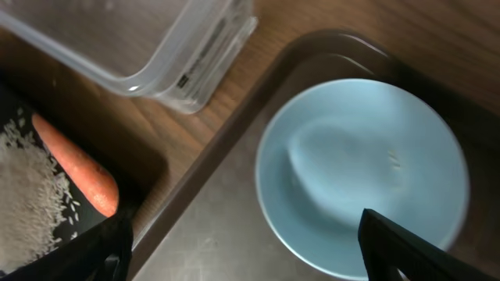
Which one, up or down in the camera frame, makes the tool point straight at the small pale blue bowl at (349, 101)? up
Please report the left/right offset of the small pale blue bowl from the gripper. Use cm. right 7.1
Along the approach axis, how far is the small pale blue bowl ahead of the jaws? Use cm. 10.2
